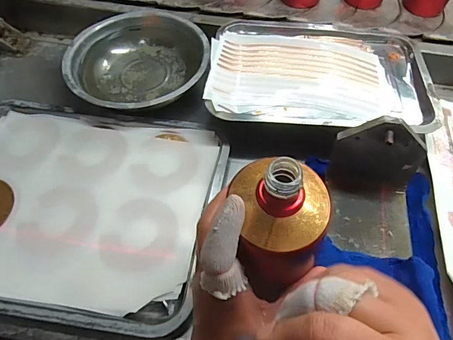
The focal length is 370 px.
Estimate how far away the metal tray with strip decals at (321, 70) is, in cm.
53.1
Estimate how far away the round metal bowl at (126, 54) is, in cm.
55.1
